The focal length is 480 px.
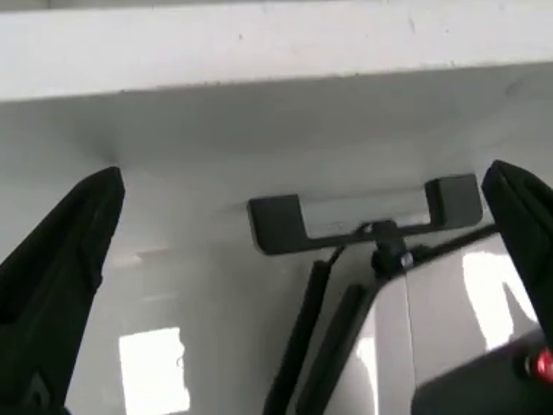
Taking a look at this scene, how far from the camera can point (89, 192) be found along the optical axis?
0.111m

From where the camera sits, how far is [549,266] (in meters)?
0.099

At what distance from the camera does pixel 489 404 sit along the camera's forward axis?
1.280 feet

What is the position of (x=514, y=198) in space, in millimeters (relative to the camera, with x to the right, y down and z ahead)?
(54, -2, 110)

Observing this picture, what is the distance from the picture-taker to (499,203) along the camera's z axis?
4.61 inches

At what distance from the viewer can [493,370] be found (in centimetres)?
39.5

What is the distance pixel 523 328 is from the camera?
0.411 meters

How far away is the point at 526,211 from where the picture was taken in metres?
0.105

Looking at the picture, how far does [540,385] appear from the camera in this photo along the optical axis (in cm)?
39.6

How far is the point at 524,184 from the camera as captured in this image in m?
0.111
